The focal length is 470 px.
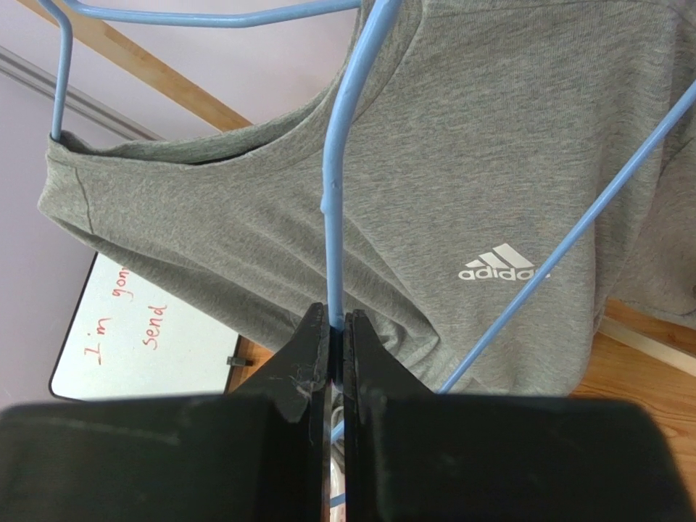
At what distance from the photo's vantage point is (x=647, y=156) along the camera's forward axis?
19.3 cm

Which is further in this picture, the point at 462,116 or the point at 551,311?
the point at 551,311

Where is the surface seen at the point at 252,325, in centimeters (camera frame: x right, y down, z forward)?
(-9.7, 6.6, 47.7)

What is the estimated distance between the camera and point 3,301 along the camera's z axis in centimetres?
76.5

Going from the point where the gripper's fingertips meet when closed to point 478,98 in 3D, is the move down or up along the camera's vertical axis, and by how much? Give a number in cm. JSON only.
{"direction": "up", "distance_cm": 8.2}

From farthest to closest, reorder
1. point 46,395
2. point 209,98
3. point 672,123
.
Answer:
point 46,395, point 209,98, point 672,123

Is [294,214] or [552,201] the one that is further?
[294,214]

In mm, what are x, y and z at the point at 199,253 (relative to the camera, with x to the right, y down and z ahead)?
(-120, -6, 377)

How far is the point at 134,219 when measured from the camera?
0.335 meters

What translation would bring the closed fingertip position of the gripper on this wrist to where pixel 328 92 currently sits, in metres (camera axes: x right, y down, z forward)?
(-0.006, -0.087, 0.046)

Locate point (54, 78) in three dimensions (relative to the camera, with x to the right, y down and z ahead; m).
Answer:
(-0.506, -0.315, 0.792)

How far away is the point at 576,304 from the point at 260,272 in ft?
0.790

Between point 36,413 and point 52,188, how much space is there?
0.331 metres

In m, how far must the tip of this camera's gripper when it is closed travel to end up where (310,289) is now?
0.268

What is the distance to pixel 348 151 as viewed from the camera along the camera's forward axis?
0.227 m

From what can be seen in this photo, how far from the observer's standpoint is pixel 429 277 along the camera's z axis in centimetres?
29.4

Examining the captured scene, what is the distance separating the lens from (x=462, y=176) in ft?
0.748

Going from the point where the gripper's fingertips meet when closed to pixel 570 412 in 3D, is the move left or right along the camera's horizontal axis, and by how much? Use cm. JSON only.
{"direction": "right", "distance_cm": 1.8}

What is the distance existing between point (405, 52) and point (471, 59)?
2.5 cm

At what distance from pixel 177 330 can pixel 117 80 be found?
1.387ft

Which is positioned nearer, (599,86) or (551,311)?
(599,86)

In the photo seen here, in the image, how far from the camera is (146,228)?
344 millimetres

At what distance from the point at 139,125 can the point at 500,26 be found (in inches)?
34.92

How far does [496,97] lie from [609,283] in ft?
0.531

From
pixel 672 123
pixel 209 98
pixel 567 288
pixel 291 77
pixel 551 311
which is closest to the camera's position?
pixel 672 123

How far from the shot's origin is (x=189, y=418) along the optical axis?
33 millimetres

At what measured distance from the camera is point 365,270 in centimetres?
36.6
